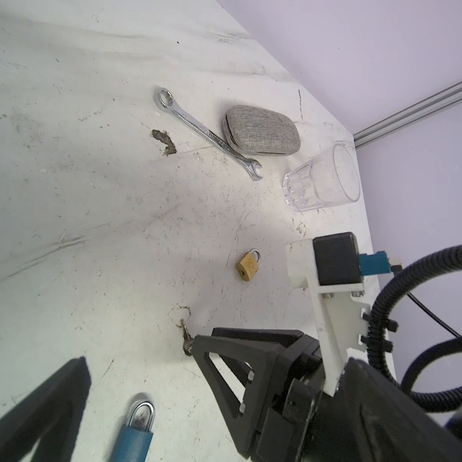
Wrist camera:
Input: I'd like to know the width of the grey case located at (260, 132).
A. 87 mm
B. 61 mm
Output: B.
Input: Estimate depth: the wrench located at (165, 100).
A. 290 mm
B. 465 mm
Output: A.
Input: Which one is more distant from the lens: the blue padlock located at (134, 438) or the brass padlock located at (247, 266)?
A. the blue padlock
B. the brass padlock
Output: B.
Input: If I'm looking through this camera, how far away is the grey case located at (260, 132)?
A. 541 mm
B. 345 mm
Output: B.
